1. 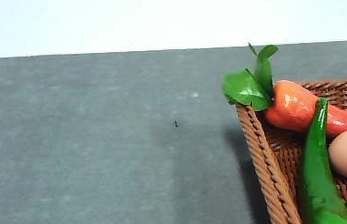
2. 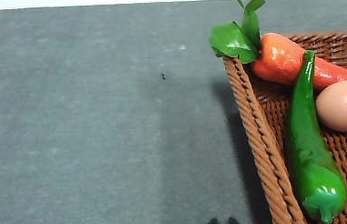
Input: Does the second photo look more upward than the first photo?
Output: No
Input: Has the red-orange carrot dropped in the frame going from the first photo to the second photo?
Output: No
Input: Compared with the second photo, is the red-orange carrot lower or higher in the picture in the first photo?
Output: Lower
